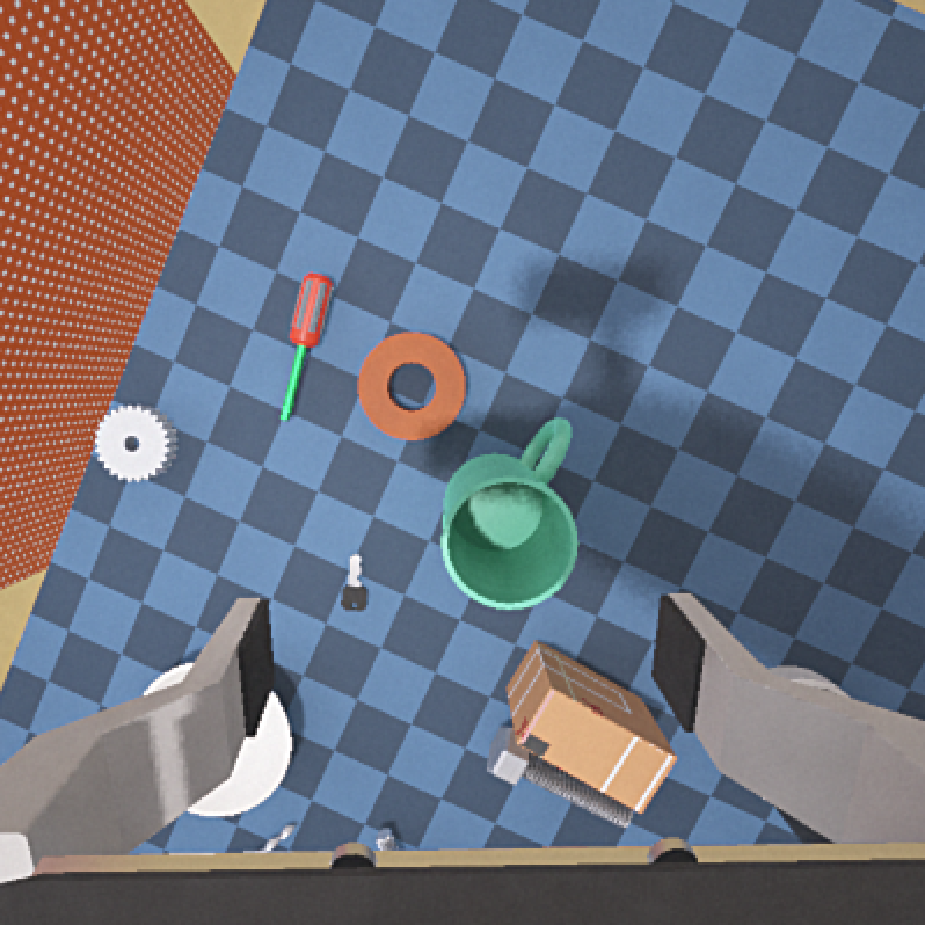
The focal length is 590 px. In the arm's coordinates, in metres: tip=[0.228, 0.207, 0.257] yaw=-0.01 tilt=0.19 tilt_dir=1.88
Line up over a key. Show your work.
Key: at (355, 587)
Spot straight below the gripper: (455, 464)
Gap right in the picture ≈ -0.070 m
Gap up in the picture ≈ -0.088 m
Picture right, in the arm's axes = (cos(yaw), sin(yaw)) = (cos(-0.01), sin(-0.01)) = (1.000, -0.010)
Picture up, in the arm's axes = (-sin(yaw), cos(yaw)) = (0.010, 1.000)
Move = gap right × picture right + gap up × picture up = -0.070 × (1.000, -0.010) + (-0.088) × (0.010, 1.000) = (-0.071, -0.087) m
New position = tip + move = (0.228, 0.207) + (-0.071, -0.087) = (0.157, 0.120) m
Distance to move = √((-0.071)² + (-0.087)²) = 0.112 m
Already lined up (within 0.02 m)? 0.112 ≥ 0.02, so no
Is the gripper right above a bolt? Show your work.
Bolt: at (550, 777)
Spot straight below the gripper: (455, 464)
Gap right in the picture ≈ 0.064 m
Gap up in the picture ≈ -0.211 m
Picture right, in the arm's axes = (cos(yaw), sin(yaw)) = (cos(-0.01), sin(-0.01)) = (1.000, -0.010)
Picture up, in the arm's axes = (-sin(yaw), cos(yaw)) = (0.010, 1.000)
Move = gap right × picture right + gap up × picture up = 0.064 × (1.000, -0.010) + (-0.211) × (0.010, 1.000) = (0.062, -0.212) m
New position = tip + move = (0.228, 0.207) + (0.062, -0.212) = (0.290, -0.005) m
Distance to move = √(0.062² + (-0.212)²) = 0.221 m
Lined up (within 0.02 m)? 0.221 ≥ 0.02, so no
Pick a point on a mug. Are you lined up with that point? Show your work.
Mug: at (511, 525)
Spot straight below the gripper: (455, 464)
Gap right in the picture ≈ 0.038 m
Gap up in the picture ≈ -0.042 m
Picture right, in the arm's axes = (cos(yaw), sin(yaw)) = (cos(-0.01), sin(-0.01)) = (1.000, -0.010)
Picture up, in the arm's axes = (-sin(yaw), cos(yaw)) = (0.010, 1.000)
Move = gap right × picture right + gap up × picture up = 0.038 × (1.000, -0.010) + (-0.042) × (0.010, 1.000) = (0.038, -0.042) m
New position = tip + move = (0.228, 0.207) + (0.038, -0.042) = (0.266, 0.165) m
Distance to move = √(0.038² + (-0.042)²) = 0.057 m
Lined up (within 0.02 m)? 0.057 ≥ 0.02, so no
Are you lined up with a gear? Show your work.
Gear: at (126, 448)
Spot straight below the gripper: (455, 464)
Gap right in the picture ≈ -0.224 m
Gap up in the picture ≈ 0.013 m
Picture right, in the arm's axes = (cos(yaw), sin(yaw)) = (cos(-0.01), sin(-0.01)) = (1.000, -0.010)
Picture up, in the arm's axes = (-sin(yaw), cos(yaw)) = (0.010, 1.000)
Move = gap right × picture right + gap up × picture up = -0.224 × (1.000, -0.010) + 0.013 × (0.010, 1.000) = (-0.224, 0.015) m
New position = tip + move = (0.228, 0.207) + (-0.224, 0.015) = (0.004, 0.222) m
Distance to move = √((-0.224)² + 0.015²) = 0.225 m
Lined up (within 0.02 m)? 0.225 ≥ 0.02, so no
